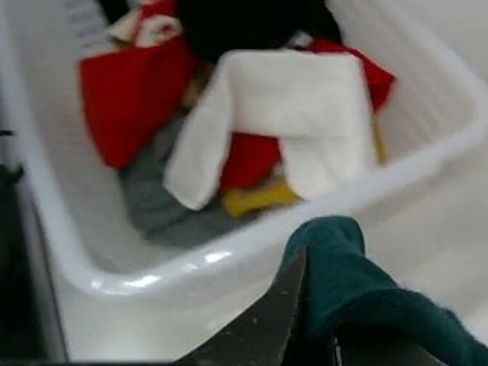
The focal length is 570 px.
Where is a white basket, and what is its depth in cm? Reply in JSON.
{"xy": [42, 10], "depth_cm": 47.2}
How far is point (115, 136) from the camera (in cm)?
40.0
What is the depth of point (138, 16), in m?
0.47
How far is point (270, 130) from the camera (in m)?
0.38
